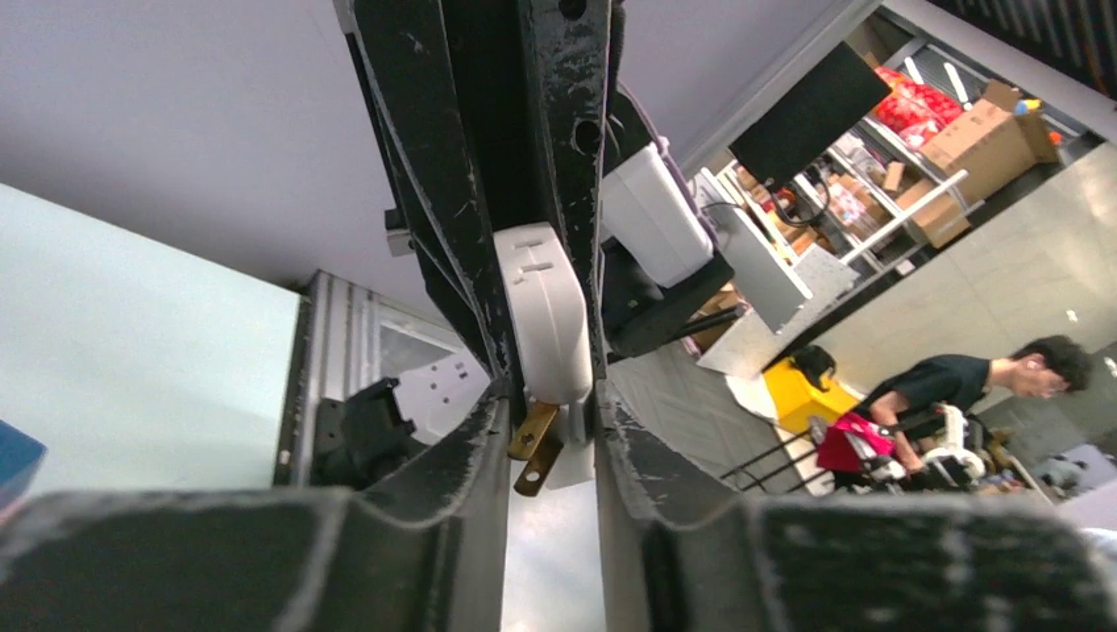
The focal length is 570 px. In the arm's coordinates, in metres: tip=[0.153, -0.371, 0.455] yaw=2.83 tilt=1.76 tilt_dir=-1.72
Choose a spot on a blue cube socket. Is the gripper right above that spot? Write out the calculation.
Blue cube socket: at (21, 450)
Where the gripper would land: below the picture
Error right in the picture ≈ -0.152 m
Error up in the picture ≈ 0.136 m
Picture right, in the arm's axes = (cos(yaw), sin(yaw)) = (cos(2.83), sin(2.83)) = (-0.952, 0.307)
Picture up, in the arm's axes = (-sin(yaw), cos(yaw)) = (-0.307, -0.952)
Move = error right × picture right + error up × picture up = -0.152 × (-0.952, 0.307) + 0.136 × (-0.307, -0.952) = (0.103, -0.176) m
New position = tip + move = (0.153, -0.371) + (0.103, -0.176) = (0.256, -0.547) m
Distance to move = √(0.103² + (-0.176)²) = 0.204 m
Lined up (within 0.02 m)? 0.204 ≥ 0.02, so no
